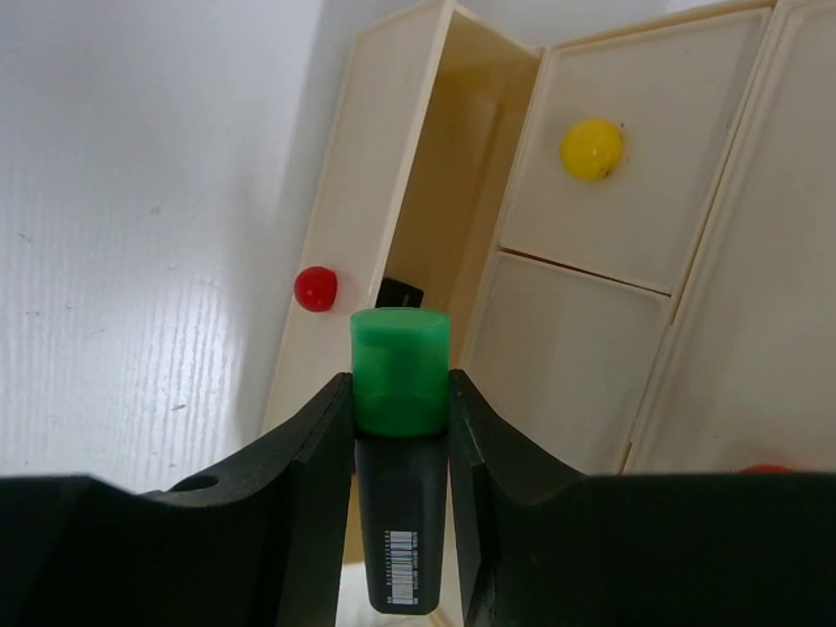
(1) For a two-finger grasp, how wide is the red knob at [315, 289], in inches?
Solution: 0.7
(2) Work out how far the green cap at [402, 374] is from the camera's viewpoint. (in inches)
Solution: 5.0
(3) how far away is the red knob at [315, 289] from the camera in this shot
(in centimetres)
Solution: 20.8
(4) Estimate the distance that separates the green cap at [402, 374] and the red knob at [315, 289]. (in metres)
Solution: 0.093
